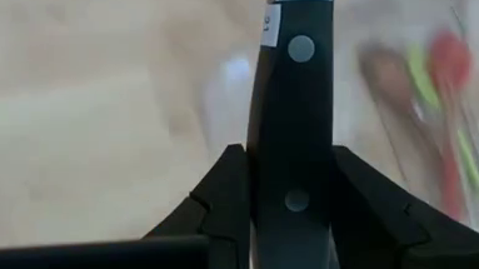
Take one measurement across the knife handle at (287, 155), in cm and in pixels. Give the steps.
Actual span ≈ 1.8 cm
Endpoints: (249, 155), (330, 155)
Span in pixels = 330 - 249 = 81 px
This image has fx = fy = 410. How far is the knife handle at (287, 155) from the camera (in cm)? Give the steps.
Distance = focal length · actual span / span in pixels = 410 · 1.8 / 81 = 9.1 cm
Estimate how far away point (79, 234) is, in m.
0.23
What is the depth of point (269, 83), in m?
0.09
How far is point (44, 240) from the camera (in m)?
0.22
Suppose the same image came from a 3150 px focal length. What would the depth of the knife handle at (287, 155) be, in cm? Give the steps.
Distance = focal length · actual span / span in pixels = 3150 · 1.8 / 81 = 70.0 cm
